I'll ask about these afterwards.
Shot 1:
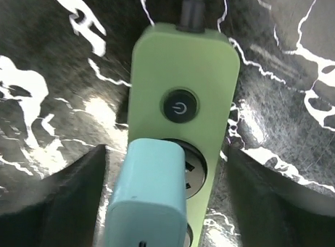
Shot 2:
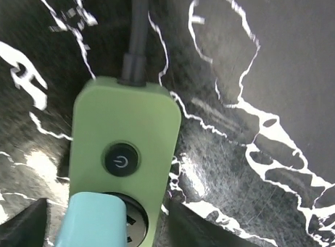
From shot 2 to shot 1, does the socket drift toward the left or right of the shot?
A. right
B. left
A.

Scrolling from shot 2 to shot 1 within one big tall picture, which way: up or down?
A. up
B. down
B.

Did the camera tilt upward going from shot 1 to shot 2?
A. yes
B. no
A.

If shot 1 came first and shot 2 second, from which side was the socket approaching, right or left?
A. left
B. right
B.

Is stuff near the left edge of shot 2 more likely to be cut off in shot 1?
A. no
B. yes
A.

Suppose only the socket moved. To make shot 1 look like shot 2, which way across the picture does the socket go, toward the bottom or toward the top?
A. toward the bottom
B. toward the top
A.

